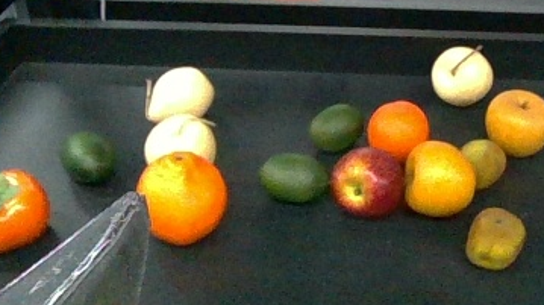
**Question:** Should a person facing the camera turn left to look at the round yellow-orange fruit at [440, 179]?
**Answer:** yes

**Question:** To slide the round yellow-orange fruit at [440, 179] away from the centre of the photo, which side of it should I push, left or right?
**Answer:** left

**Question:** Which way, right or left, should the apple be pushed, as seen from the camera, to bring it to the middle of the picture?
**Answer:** left

